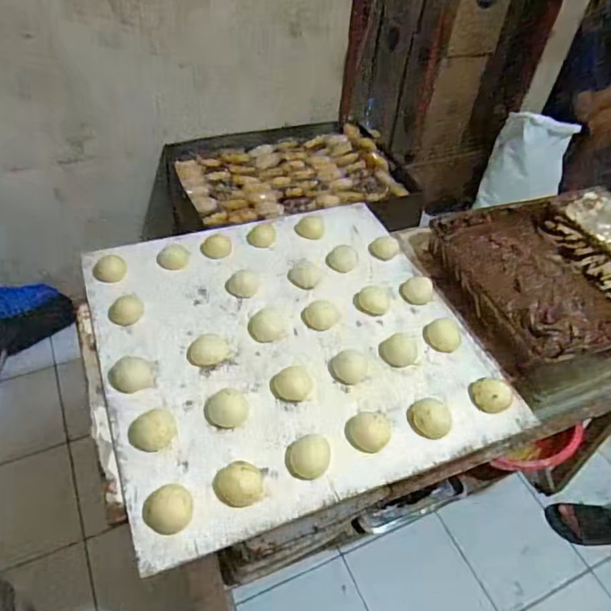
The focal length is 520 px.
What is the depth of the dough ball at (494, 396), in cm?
75.9
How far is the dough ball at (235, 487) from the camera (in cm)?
63.8
